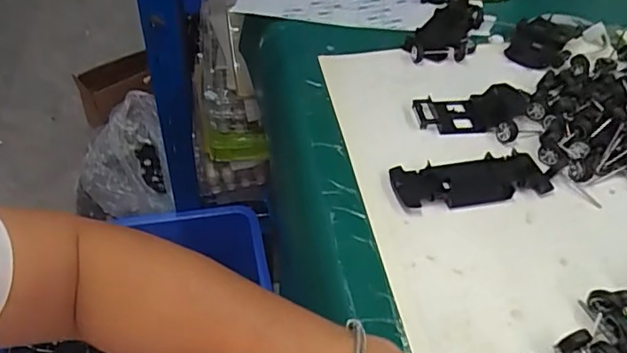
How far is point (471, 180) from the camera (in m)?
0.445
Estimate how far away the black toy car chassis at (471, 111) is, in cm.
50.6
